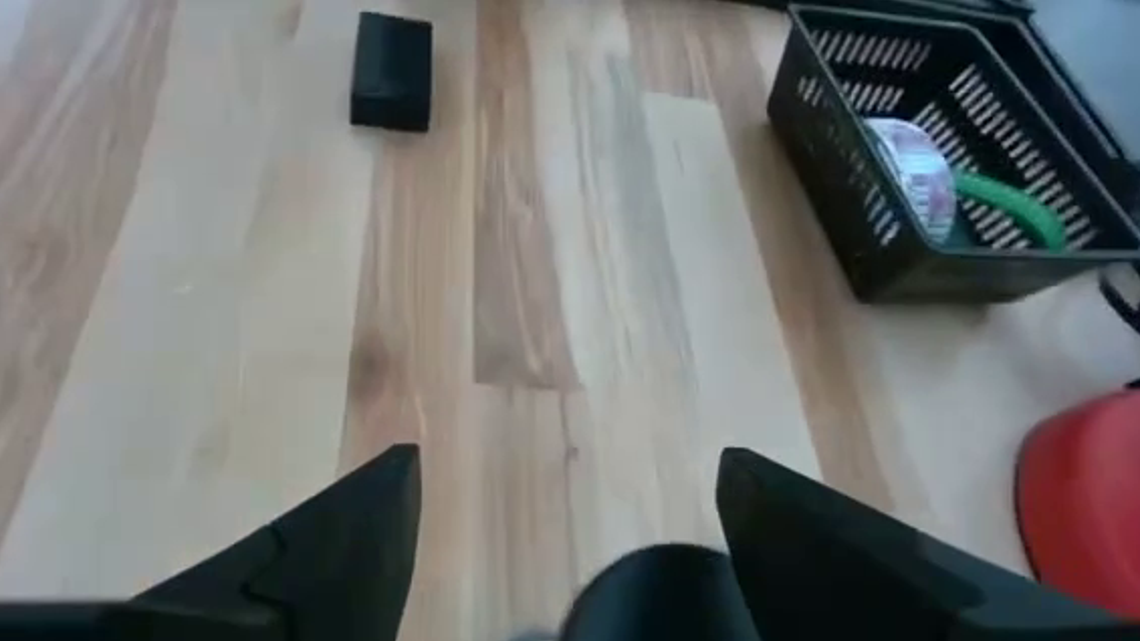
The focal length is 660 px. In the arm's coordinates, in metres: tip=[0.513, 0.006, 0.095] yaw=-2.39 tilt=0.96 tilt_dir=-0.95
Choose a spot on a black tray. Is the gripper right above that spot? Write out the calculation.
Black tray: at (866, 222)
Going straight down, the gripper lands at: (479, 617)
Error right in the picture ≈ 0.156 m
Error up in the picture ≈ 0.160 m
Picture right, in the arm's axes = (cos(yaw), sin(yaw)) = (cos(-2.39), sin(-2.39)) = (-0.731, -0.683)
Picture up, in the arm's axes = (-sin(yaw), cos(yaw)) = (0.683, -0.731)
Move = error right × picture right + error up × picture up = 0.156 × (-0.731, -0.683) + 0.160 × (0.683, -0.731) = (-0.005, -0.224) m
Goal = tip + move = (0.513, 0.006) + (-0.005, -0.224) = (0.508, -0.218) m
Length of the move = √((-0.005)² + (-0.224)²) = 0.224 m
Lined up (within 0.02 m)? 0.224 ≥ 0.02, so no
